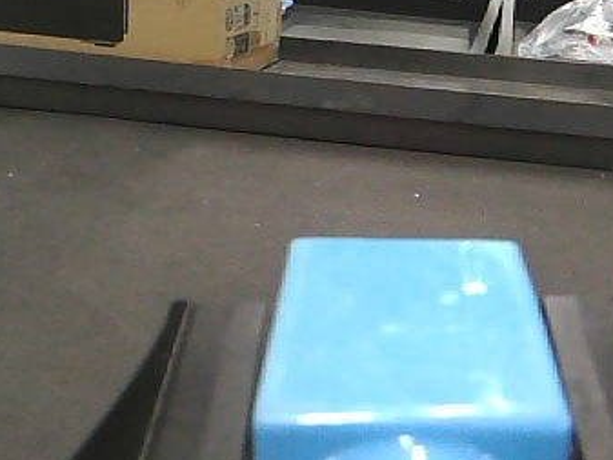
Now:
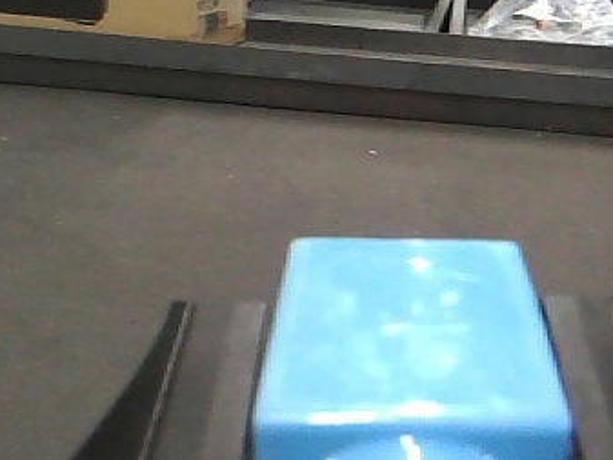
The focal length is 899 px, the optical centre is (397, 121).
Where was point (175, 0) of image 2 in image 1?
[201, 21]
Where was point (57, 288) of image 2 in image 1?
[53, 366]
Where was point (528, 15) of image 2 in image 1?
[581, 29]
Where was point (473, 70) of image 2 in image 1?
[529, 101]
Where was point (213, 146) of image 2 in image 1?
[240, 185]
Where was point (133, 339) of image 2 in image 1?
hidden
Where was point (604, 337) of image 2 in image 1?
on the gripper
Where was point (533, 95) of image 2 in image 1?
[597, 130]
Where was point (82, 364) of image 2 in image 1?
out of view
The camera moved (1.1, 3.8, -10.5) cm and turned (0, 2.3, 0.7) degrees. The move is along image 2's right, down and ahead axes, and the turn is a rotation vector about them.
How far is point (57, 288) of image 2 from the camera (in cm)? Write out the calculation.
Match in image 1: (53, 366)
Lens distortion: small
With the camera's turn undone = (53, 366) rotated by (0, -2.3, -0.7) degrees = (14, 374)
Disparity in y = 374 - 288 = 86 px
Pixels from centre = 374 - 121 = 253 px
Depth = (focal length * move down - pixels from centre * move ahead) / disparity = (899 * 3.8 - 253 * (-10.5)) / 86 = (3416.2 - (-2656.5)) / 86 = 6072.7 / 86 = 70.6 cm
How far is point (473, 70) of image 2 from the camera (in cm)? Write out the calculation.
Match in image 1: (529, 101)
Lens distortion: small
With the camera's turn undone = (529, 101) rotated by (0, -2.3, -0.7) degrees = (492, 100)
Disparity in y = 100 - 70 = 30 px
Pixels from centre = 100 - 121 = -21 px
Depth = (focal length * move down - pixels from centre * move ahead) / disparity = (899 * 3.8 - (-21) * (-10.5)) / 30 = (3416.2 - 220.5) / 30 = 3195.7 / 30 = 106.5 cm
